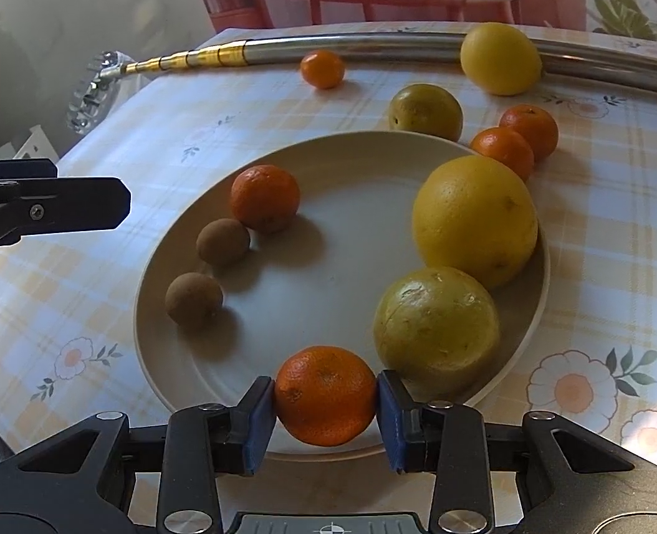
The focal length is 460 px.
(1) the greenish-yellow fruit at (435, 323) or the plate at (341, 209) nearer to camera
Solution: the greenish-yellow fruit
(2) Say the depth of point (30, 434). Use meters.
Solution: roughly 0.215 m
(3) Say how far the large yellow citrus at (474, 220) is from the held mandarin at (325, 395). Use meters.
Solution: roughly 0.090 m
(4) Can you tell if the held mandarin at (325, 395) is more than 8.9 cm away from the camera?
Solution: yes
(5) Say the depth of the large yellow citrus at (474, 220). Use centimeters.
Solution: roughly 17.0 cm
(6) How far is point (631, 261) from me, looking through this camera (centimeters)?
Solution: roughly 19.7 cm
